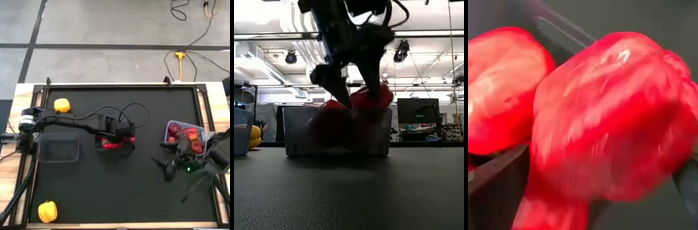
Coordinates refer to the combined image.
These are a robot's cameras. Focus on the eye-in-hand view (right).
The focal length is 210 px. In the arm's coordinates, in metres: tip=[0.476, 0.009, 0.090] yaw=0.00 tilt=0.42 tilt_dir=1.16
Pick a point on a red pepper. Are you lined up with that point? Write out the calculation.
Red pepper: at (615, 118)
Where the gripper would land: (600, 153)
Offset right in the picture ≈ -0.005 m, after correcting for the viewing angle (in raw pixels, the point is right of the landing spot)
Offset up in the picture ≈ 0.018 m
Picture right, in the arm's axes = (cos(yaw), sin(yaw)) = (cos(0.00), sin(0.00)) = (1.000, 0.000)
Picture up, in the arm's axes = (-sin(yaw), cos(yaw)) = (0.000, 1.000)
Move = offset right · picture right + offset up · picture up = -0.005 · (1.000, 0.000) + 0.018 · (0.000, 1.000) = (-0.005, 0.018) m
New position = tip + move = (0.476, 0.009) + (-0.005, 0.018) = (0.471, 0.027) m
Length of the move = √((-0.005)² + 0.018²) = 0.019 m
Lined up (within 0.02 m)? 0.019 < 0.02, so yes
